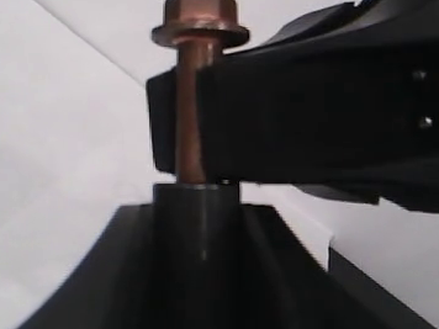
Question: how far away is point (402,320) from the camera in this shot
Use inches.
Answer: ~30.9 inches

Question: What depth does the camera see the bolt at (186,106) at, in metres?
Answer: ~0.117 metres

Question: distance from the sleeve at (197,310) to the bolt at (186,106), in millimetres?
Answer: ~37 millimetres

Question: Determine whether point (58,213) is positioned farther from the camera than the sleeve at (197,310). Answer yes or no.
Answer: Yes

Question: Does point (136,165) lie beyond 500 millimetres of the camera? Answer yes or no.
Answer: Yes

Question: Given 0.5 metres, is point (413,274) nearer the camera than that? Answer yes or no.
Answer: No

